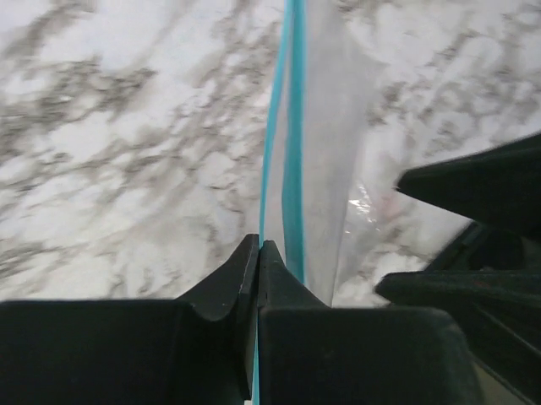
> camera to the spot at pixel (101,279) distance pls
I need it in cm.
32.6 centimeters
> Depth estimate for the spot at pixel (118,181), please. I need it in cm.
33.2 centimeters
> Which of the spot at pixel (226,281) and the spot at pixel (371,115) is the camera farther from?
The spot at pixel (371,115)
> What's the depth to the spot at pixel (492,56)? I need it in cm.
47.2 centimeters
